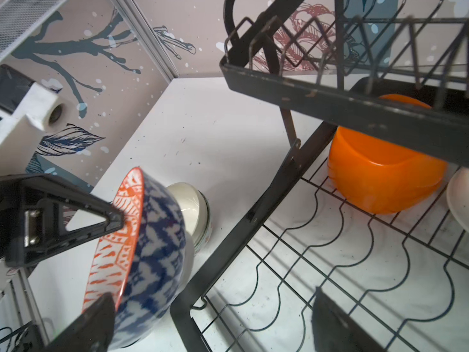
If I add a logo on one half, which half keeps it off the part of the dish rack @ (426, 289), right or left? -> left
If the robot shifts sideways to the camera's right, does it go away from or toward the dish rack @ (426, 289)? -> toward
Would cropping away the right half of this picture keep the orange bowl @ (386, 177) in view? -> no
